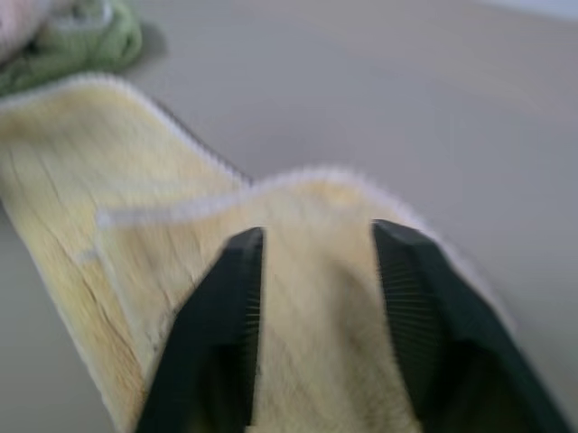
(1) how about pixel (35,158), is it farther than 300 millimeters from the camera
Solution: No
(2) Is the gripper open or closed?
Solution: Open
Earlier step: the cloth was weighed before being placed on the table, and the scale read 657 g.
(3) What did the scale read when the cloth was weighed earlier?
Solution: The scale read 657 g.
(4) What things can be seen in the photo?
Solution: Yellow cloth, green cloth, pink cloth, grey surface, black gripper fingers
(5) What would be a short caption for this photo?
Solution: Robot gripper over a yellow cloth
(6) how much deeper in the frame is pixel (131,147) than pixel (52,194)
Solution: Approx. 32 millimeters
